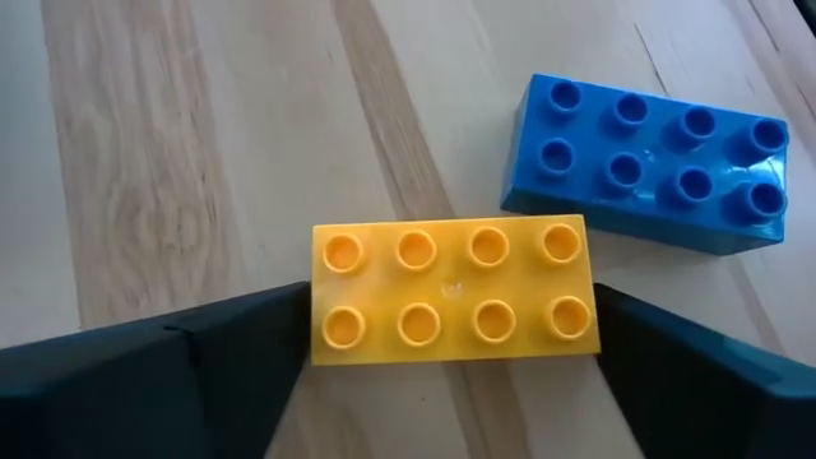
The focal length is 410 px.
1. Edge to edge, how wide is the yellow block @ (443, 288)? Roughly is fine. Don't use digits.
twenty-nine millimetres
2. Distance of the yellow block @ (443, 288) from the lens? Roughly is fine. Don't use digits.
eighty-eight millimetres
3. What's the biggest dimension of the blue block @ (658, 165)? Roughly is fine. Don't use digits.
sixty-one millimetres
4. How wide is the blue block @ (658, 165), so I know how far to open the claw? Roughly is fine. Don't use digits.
thirty-four millimetres
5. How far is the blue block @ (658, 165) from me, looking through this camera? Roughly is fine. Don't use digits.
ninety-six millimetres
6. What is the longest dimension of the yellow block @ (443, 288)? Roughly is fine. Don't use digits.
fifty-nine millimetres
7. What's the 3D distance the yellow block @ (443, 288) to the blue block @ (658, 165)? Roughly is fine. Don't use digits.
fifty-nine millimetres
